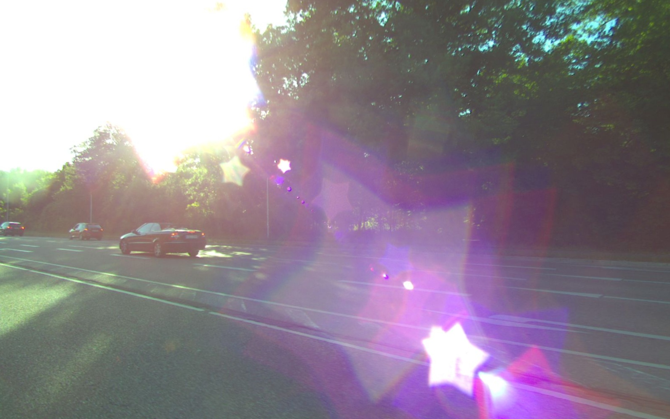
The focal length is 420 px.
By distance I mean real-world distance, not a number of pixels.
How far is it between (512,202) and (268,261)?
13.3m

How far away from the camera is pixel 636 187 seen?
1831 cm

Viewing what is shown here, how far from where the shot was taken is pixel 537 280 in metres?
10.2

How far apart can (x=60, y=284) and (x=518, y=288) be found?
9992mm

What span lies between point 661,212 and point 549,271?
10902 mm

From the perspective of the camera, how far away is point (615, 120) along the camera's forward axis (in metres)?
17.5

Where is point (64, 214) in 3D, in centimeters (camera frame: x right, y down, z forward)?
(-3689, 59, 5533)

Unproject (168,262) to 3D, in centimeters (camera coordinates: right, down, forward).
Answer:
(-566, 175, 1398)

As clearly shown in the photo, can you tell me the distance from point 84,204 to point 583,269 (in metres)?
59.4

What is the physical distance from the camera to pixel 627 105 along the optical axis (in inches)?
686

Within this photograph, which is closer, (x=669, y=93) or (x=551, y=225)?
(x=669, y=93)

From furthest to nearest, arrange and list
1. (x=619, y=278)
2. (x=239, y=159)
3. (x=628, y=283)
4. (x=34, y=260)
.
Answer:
1. (x=239, y=159)
2. (x=34, y=260)
3. (x=619, y=278)
4. (x=628, y=283)

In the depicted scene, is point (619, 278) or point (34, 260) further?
point (34, 260)

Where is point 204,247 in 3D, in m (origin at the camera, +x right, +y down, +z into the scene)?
(-4.59, 1.29, 14.51)

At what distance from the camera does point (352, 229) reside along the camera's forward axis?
1500 inches

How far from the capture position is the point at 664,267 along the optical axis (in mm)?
13270

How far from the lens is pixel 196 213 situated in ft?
130

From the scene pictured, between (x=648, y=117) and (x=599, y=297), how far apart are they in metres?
14.2

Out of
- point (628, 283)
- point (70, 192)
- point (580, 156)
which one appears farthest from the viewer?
point (70, 192)

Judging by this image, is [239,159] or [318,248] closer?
[318,248]

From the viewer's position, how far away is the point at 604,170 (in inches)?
742

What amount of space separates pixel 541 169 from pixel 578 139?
299 centimetres

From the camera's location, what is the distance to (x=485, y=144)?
1506 centimetres
